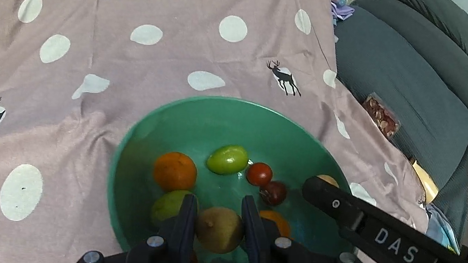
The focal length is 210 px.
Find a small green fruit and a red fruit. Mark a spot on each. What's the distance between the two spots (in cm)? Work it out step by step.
Small green fruit: at (227, 160), depth ≈ 23.3 cm
Red fruit: at (258, 174), depth ≈ 23.6 cm
Offset across the image ≈ 3.8 cm
Depth offset = 23.6 - 23.3 = 0.3 cm
Total distance = √(offset across the image² + depth offset²) = √(3.8² + 0.3²) = 3.8 cm
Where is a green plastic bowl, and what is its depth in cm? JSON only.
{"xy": [193, 127], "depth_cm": 22.0}
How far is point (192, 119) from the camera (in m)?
0.21
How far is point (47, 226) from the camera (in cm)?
14.4
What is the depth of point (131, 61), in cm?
33.6
